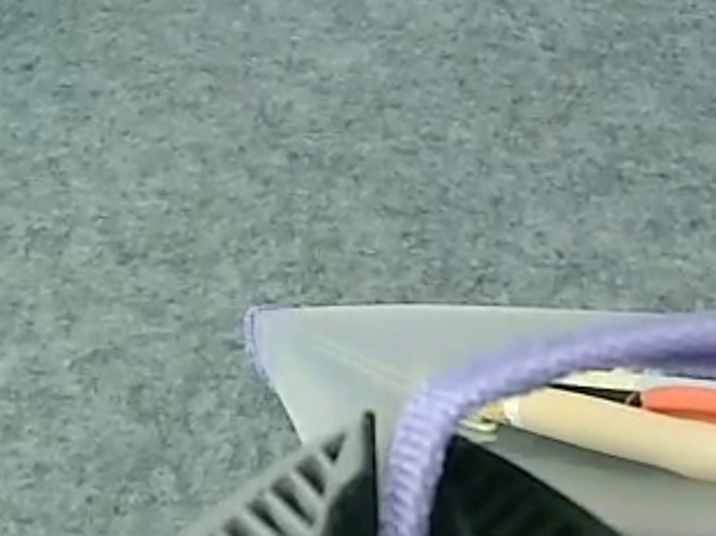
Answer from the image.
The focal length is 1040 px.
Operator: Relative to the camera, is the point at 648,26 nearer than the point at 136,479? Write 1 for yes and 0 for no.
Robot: 0
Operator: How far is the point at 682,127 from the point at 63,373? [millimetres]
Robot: 236
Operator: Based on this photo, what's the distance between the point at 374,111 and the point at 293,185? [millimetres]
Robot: 47
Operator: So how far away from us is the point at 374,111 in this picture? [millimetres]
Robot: 395
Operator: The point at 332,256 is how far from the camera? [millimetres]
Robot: 352
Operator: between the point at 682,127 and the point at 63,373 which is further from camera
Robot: point at 682,127
